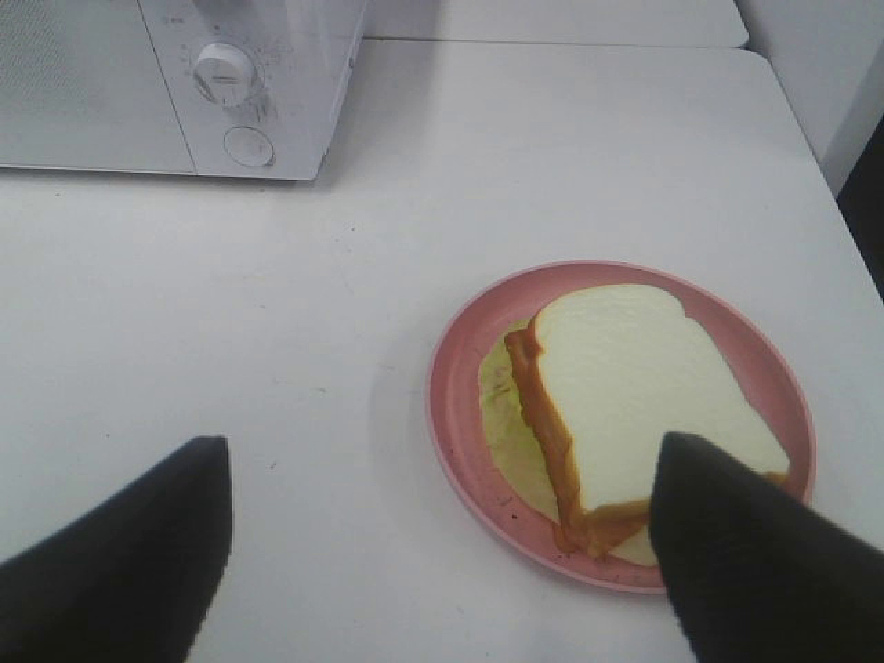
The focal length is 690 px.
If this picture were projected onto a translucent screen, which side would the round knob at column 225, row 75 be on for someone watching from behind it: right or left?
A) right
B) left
A)
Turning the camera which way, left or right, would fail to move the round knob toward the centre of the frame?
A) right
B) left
A)
